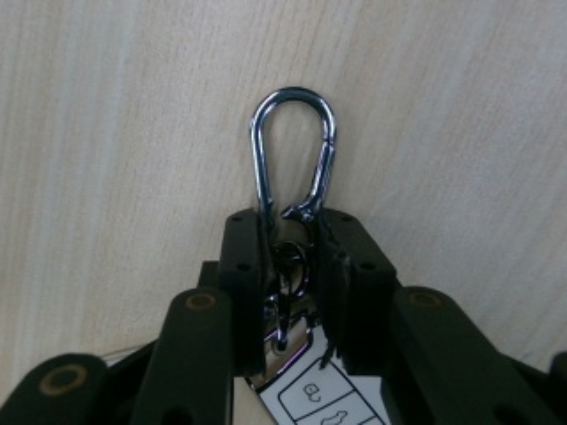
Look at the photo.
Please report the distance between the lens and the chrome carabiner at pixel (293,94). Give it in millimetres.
97 mm, roughly.
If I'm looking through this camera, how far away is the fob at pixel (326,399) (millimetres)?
Somewhere near 90 mm.
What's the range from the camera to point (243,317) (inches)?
Maybe 2.8 in.
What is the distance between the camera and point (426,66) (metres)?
Somewhere near 0.096 m.
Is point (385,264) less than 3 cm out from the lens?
no
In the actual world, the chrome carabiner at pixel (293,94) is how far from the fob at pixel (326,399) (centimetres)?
They're about 7.4 cm apart.
